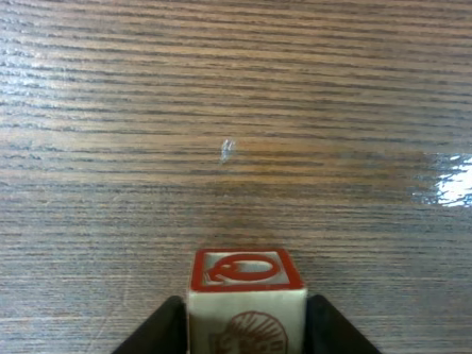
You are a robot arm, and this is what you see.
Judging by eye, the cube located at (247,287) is 3.4 inches from the camera.
